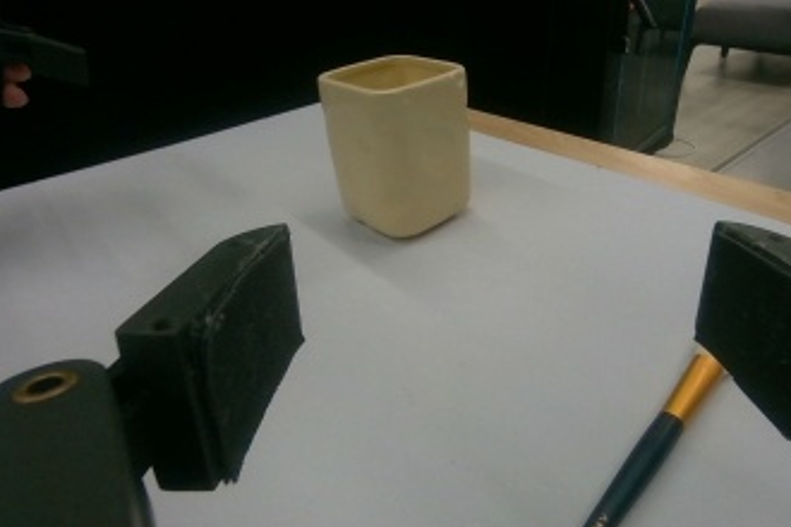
1. please estimate depth for the cup near (394, 97)
In centimeters, please. Spell it out.
Thirty-two centimetres
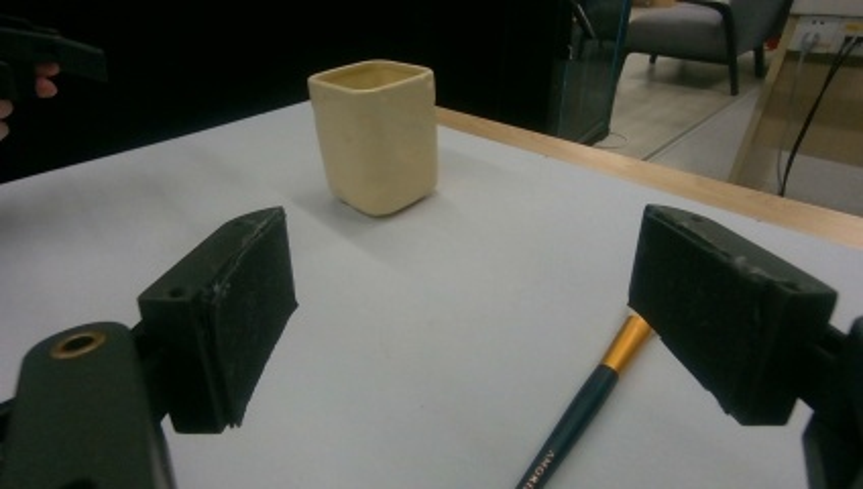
2. please estimate depth for the cream square cup near (369, 96)
In centimeters, please. Spell it out.
Thirty-two centimetres
